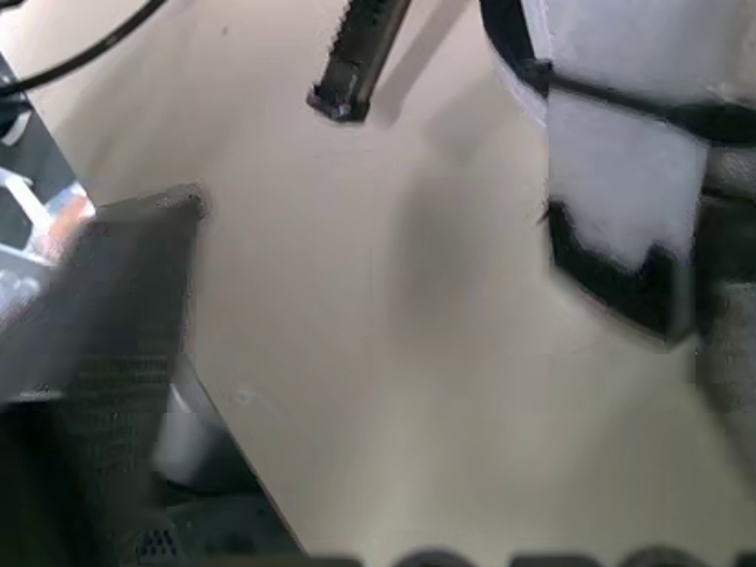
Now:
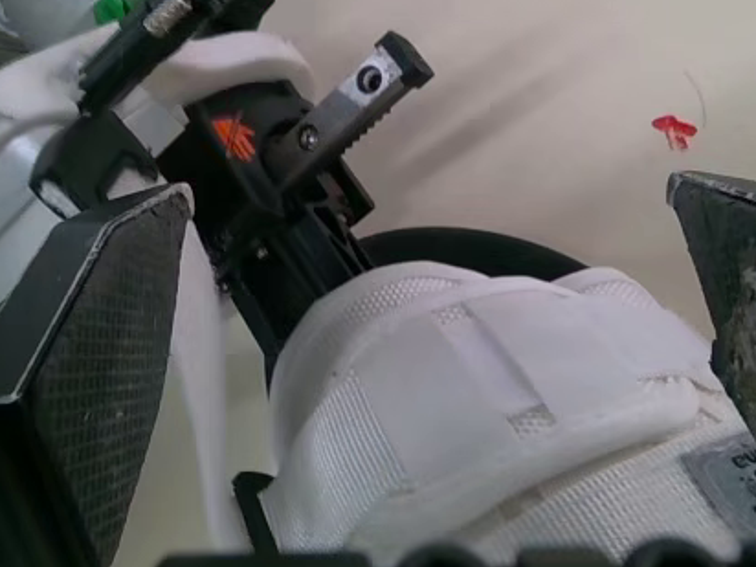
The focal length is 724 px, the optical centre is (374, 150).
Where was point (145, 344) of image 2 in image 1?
on the gripper
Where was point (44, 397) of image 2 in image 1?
on the gripper
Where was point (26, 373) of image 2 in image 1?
on the gripper
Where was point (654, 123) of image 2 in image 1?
out of view
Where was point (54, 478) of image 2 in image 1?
on the gripper
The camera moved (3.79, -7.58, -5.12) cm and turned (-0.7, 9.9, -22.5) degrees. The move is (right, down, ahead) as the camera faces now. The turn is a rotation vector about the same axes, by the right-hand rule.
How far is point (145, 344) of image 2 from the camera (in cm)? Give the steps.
Same point in image 1: it moves with the camera, so can't triangulate
Estimated depth ≈ 8.6 cm
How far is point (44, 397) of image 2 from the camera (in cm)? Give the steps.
Same point in image 1: it moves with the camera, so can't triangulate
Estimated depth ≈ 6.2 cm
